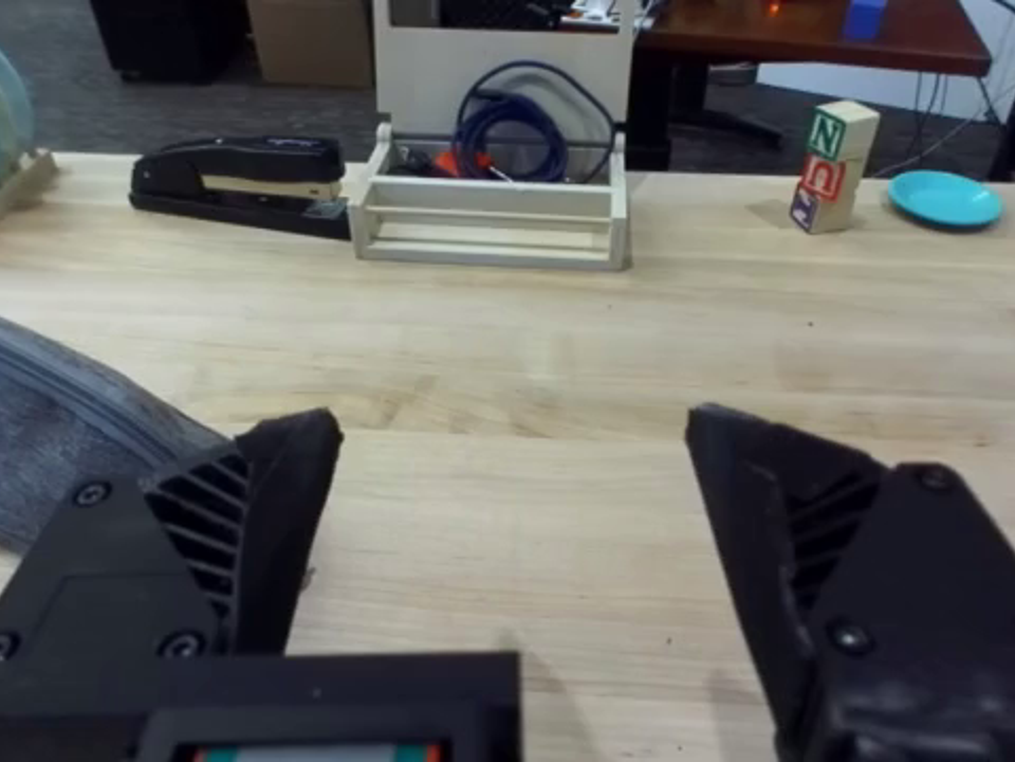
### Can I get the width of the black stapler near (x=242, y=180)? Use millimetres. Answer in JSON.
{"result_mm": 62}

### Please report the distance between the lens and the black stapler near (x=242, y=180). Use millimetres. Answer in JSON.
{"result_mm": 557}

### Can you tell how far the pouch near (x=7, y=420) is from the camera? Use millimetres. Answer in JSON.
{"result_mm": 310}

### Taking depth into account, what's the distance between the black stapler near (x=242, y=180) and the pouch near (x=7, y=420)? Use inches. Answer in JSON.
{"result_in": 11.5}

